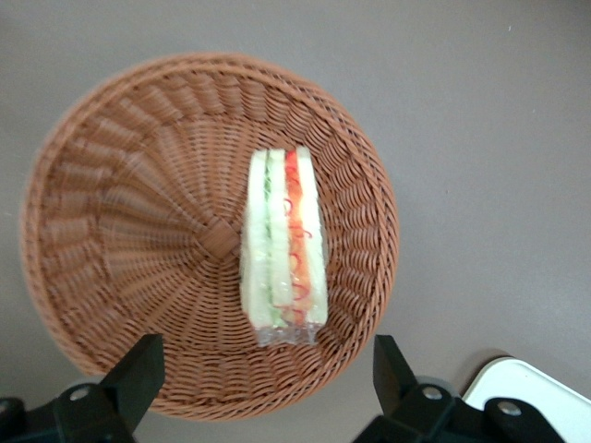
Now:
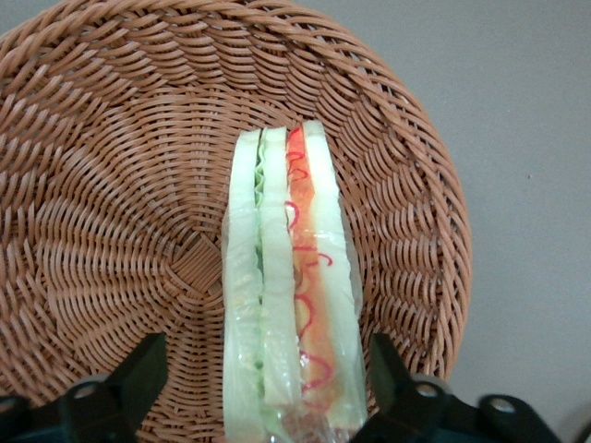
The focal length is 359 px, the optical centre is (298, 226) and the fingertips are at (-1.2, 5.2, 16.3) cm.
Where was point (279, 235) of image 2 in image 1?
[280, 218]
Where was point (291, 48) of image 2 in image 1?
[292, 101]
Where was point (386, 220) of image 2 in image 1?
[348, 215]
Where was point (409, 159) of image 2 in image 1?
[363, 176]
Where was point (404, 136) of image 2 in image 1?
[359, 162]
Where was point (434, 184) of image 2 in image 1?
[377, 193]
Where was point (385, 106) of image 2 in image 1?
[349, 143]
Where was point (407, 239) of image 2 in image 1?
[360, 228]
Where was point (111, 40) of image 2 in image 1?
[174, 86]
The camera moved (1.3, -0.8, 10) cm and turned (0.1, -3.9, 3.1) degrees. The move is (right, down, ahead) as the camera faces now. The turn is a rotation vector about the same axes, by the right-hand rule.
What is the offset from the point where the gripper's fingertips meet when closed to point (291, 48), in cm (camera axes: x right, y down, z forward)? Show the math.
Same point in image 1: (292, 101)
Lens distortion: small
Corrected for the turn = (292, 101) rotated by (-0.1, 3.9, -3.1) degrees = (310, 101)
Shift in y = 101 - 48 = 53 px
Pixels from centre = 101 - 226 = -125 px
Depth = (focal length × move down - pixels from centre × move ahead) / shift = (359 × (-0.8) - (-125) × 10) / 53 = (-287.2 - (-1250)) / 53 = 962.8 / 53 = 18.2 cm
Right of the camera = (x - centre x) × depth / focal length = (291 - 298) × 18.2 / 359 = -0.4 cm
Down from the camera = (y - centre y) × depth / focal length = (48 - 226) × 18.2 / 359 = -9.0 cm
Offset = (right, down, depth) - fingertips = (-0.4, -9.0, 18.2) - (-1.2, 5.2, 16.3) = (0.8, -14.2, 1.9) cm
Between the fingers? no
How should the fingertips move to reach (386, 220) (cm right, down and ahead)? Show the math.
Same point in image 1: (348, 215)
Lens distortion: small
Corrected for the turn = (348, 215) rotated by (-0.1, 3.9, -3.1) degrees = (373, 212)
Shift in x = 373 - 386 = -13 px
Pixels from centre = 373 - 298 = 75 px
Depth = (focal length × move right - pixels from centre × move ahead) / shift = (359 × 1.3 - 75 × 10) / (-13) = (466.7 - 750) / (-13) = -283.3 / (-13) = 21.8 cm
Right of the camera = (x - centre x) × depth / focal length = (386 - 298) × 21.8 / 359 = 5.3 cm
Down from the camera = (y - centre y) × depth / focal length = (220 - 226) × 21.8 / 359 = -0.4 cm
Offset = (right, down, depth) - fingertips = (5.3, -0.4, 21.8) - (-1.2, 5.2, 16.3) = (6.5, -5.6, 5.5) cm
Between the fingers? no
